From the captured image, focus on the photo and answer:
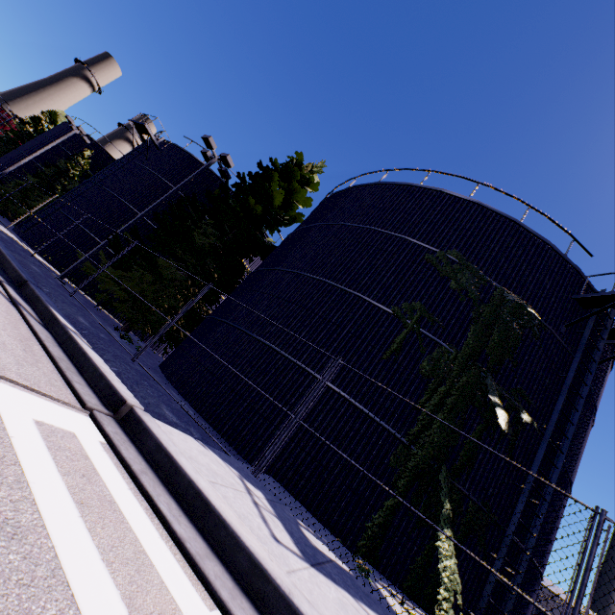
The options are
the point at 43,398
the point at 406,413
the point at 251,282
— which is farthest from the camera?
the point at 251,282

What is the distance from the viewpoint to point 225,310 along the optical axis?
13.0 metres

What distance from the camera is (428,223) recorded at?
11742mm

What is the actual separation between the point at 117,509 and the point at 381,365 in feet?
25.3

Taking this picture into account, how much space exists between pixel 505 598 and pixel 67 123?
52072mm

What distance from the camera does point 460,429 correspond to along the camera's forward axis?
852cm

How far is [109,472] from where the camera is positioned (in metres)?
2.67

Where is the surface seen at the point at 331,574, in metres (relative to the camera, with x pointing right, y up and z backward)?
(0.30, -3.41, -3.93)

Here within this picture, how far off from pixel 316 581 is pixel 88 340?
6846 mm

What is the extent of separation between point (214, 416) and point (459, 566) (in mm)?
7473

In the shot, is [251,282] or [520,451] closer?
[520,451]

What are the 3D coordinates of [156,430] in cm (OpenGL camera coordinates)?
(-177, -145, -360)

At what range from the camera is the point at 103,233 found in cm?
2016

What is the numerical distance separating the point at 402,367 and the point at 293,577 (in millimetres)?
6930

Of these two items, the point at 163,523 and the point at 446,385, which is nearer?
the point at 163,523

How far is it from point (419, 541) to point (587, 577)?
4.09 metres

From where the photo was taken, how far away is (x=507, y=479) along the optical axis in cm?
875

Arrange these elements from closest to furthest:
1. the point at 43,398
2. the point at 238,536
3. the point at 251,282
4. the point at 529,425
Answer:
the point at 238,536 < the point at 43,398 < the point at 529,425 < the point at 251,282

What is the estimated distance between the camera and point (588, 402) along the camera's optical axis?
11.2 metres

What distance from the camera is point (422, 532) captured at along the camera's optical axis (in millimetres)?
7668

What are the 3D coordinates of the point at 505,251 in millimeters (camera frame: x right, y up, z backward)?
(7129, 2020, -11047)

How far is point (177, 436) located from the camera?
4.23 metres

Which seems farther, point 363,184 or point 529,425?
point 363,184
